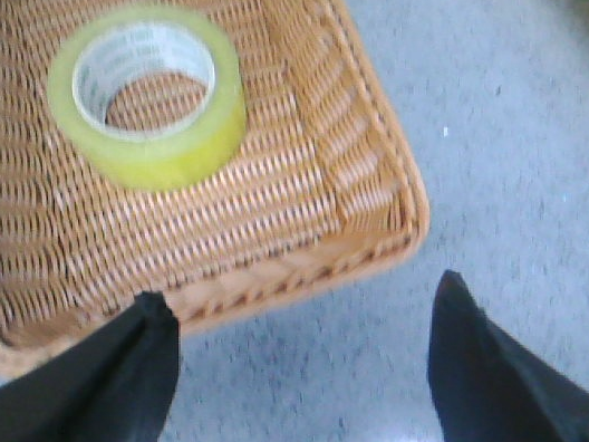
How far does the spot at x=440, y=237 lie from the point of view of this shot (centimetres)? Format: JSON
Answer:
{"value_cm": 35.5}
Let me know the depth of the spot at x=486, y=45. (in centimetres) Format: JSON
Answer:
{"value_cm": 40.8}
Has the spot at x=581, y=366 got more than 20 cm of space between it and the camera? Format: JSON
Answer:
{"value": true}
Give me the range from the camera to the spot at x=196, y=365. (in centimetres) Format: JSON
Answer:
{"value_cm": 32.9}
